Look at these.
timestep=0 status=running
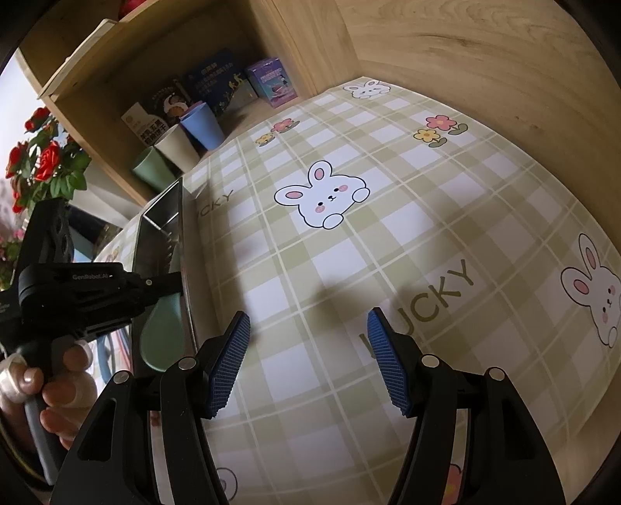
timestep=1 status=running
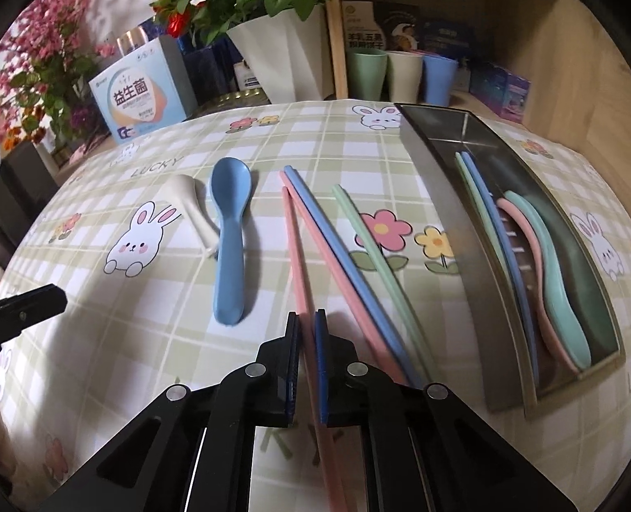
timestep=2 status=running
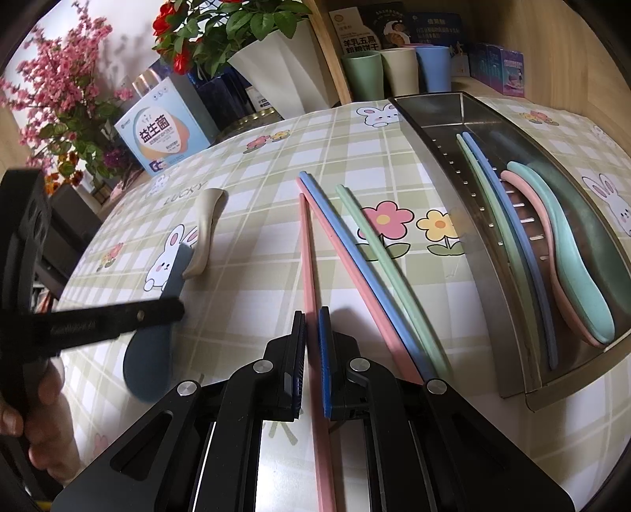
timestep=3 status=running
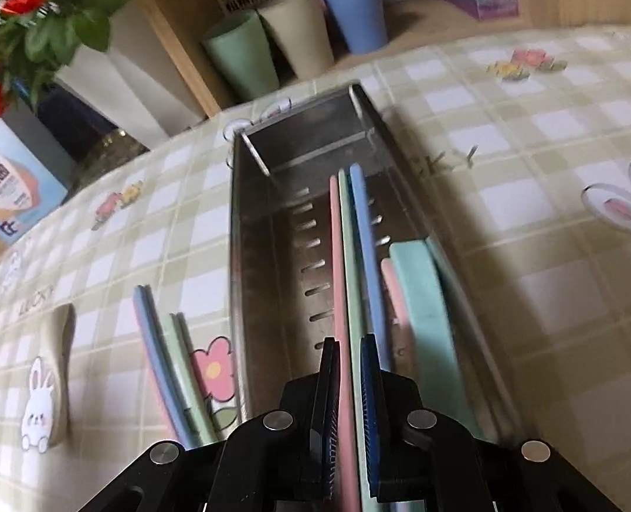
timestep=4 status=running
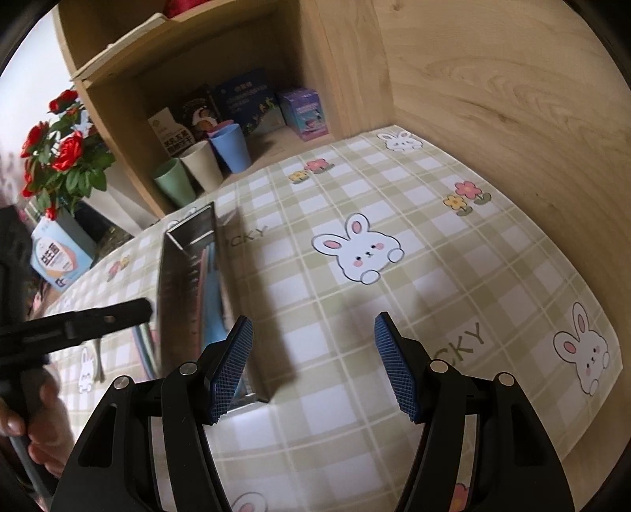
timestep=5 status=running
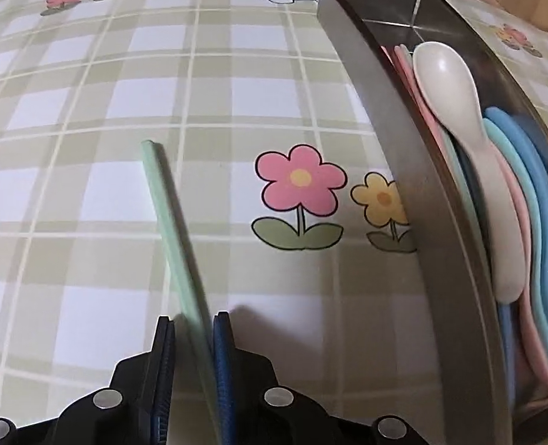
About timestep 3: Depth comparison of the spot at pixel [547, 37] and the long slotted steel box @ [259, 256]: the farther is the spot at pixel [547, 37].
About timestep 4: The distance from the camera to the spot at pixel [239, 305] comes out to 25.0 centimeters.
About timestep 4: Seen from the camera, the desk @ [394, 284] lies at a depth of 22.2 centimeters.
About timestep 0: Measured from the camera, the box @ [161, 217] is 32.8 centimeters away.
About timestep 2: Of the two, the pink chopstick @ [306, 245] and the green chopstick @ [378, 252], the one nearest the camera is the green chopstick.
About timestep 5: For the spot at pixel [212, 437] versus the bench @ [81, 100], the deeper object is the bench @ [81, 100].
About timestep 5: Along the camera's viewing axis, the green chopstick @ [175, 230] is 14.3 centimeters out.
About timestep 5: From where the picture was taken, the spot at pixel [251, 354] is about 9.8 centimeters away.
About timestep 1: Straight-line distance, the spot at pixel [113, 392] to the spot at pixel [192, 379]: 6.6 centimeters.
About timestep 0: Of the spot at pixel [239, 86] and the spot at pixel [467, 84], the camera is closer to the spot at pixel [467, 84].
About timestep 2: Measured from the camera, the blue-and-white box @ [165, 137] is 51.2 centimeters away.
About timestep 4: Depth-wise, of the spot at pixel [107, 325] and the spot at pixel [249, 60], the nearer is the spot at pixel [107, 325].
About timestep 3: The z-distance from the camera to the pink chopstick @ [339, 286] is 18.4 centimeters.
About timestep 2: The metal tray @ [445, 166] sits 11.6 centimeters from the camera.
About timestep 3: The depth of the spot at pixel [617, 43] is 23.6 centimeters.
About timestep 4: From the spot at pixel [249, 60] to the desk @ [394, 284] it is 72.8 centimeters.
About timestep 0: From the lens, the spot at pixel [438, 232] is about 16.4 centimeters away.
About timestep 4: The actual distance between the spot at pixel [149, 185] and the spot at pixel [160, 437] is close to 45.1 centimeters.
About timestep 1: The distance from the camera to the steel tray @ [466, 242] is 12.3 centimeters.
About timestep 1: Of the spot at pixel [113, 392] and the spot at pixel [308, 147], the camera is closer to the spot at pixel [113, 392].
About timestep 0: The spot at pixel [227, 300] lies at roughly 20.7 centimeters from the camera.
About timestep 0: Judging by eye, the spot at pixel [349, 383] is 13.5 centimeters from the camera.
